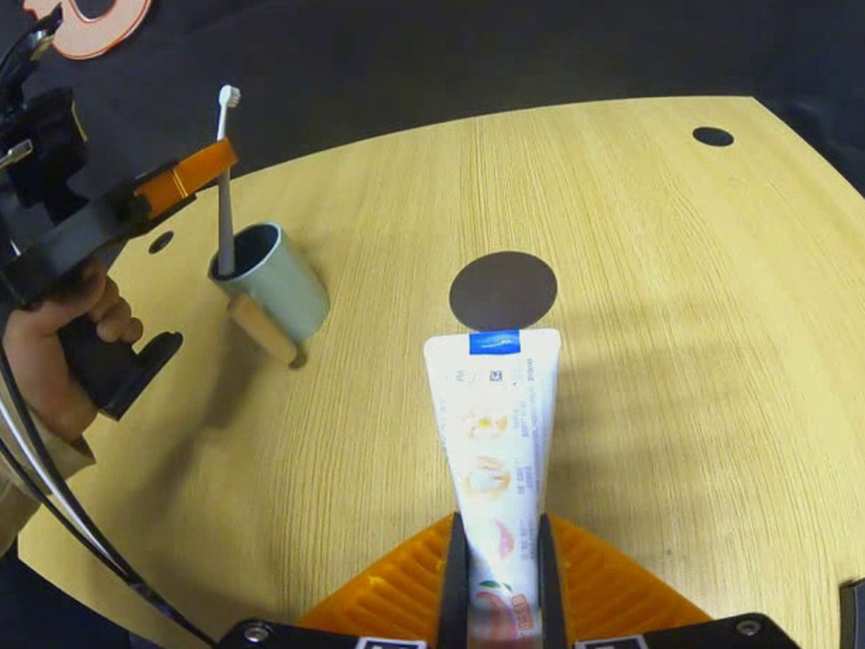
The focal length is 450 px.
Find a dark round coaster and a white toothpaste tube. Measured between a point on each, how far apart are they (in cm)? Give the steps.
Dark round coaster: at (500, 296), depth ≈ 36.5 cm
White toothpaste tube: at (494, 371), depth ≈ 11.1 cm
Gap across the image ≈ 3.9 cm
Depth gap = 36.5 - 11.1 = 25.4 cm
Distance = √(gap across the image² + depth gap²) = √(3.9² + 25.4²) = 25.7 cm
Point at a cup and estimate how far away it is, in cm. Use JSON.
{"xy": [274, 275], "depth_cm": 31.2}
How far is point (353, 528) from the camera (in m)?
0.254
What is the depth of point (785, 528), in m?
0.209
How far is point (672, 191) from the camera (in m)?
0.424
